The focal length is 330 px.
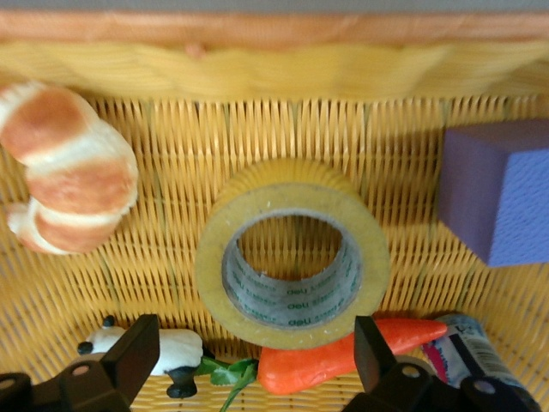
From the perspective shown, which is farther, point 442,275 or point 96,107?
point 442,275

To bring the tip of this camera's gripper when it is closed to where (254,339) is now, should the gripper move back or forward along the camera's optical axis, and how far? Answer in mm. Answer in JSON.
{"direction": "forward", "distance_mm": 45}

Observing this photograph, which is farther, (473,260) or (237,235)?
(473,260)

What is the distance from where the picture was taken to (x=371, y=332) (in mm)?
132

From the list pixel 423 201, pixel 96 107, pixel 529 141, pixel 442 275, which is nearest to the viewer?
pixel 529 141

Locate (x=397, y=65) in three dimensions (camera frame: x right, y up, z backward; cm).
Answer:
(5.5, 6.6, -15.1)

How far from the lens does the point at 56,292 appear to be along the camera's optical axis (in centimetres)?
24.1

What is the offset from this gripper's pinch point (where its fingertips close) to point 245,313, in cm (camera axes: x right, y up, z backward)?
(-0.9, -0.1, -3.9)

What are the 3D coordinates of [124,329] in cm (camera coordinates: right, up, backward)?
(-12.1, -9.5, -26.2)

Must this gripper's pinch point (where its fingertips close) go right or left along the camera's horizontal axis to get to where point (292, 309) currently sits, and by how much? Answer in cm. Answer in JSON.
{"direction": "right", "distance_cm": 2.1}

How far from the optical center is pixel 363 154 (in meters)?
0.209

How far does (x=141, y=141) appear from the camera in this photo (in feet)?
0.675

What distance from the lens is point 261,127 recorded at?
204 mm

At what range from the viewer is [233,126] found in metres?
0.203

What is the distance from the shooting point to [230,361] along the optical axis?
27.2cm

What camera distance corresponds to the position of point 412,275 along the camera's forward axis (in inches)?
9.69

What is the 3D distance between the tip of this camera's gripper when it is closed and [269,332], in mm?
46

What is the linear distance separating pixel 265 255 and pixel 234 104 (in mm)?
106

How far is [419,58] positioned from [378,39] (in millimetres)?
25

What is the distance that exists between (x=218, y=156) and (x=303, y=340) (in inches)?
5.04

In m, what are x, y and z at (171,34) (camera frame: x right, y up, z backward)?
(-0.042, 0.070, -0.132)

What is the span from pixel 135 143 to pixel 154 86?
4.5 centimetres

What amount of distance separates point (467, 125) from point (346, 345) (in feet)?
0.558

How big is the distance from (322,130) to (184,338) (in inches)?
7.14

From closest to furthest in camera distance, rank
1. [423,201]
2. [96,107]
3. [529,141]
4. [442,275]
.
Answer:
[529,141], [96,107], [423,201], [442,275]

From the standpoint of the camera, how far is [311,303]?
0.223m

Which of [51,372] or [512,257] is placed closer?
[512,257]
